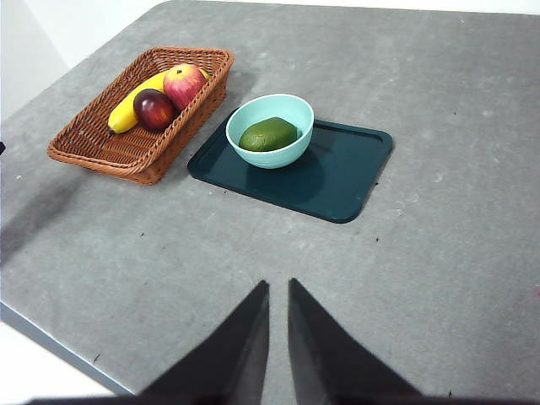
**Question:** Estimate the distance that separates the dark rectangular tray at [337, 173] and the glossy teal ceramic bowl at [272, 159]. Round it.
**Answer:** Roughly 9 centimetres.

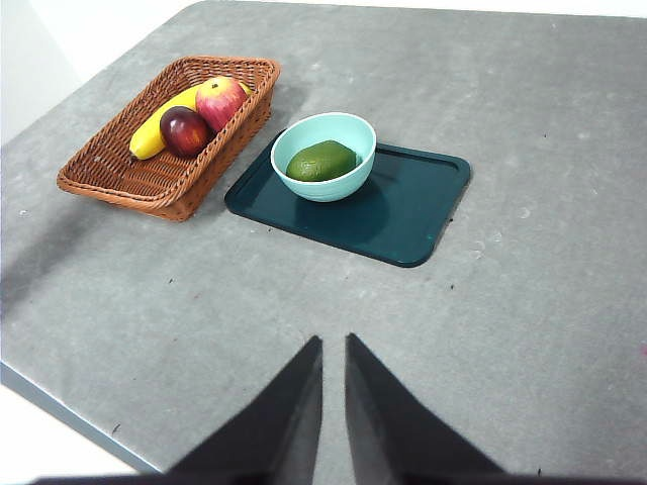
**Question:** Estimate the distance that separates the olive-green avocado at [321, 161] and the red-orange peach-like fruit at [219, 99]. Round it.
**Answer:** Roughly 17 centimetres.

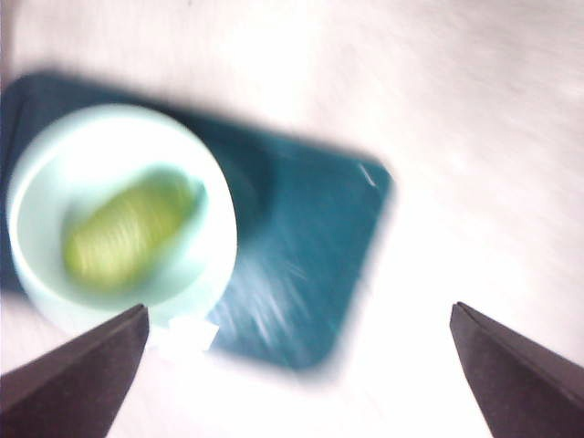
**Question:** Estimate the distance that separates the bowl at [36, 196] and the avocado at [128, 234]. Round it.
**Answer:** Roughly 5 centimetres.

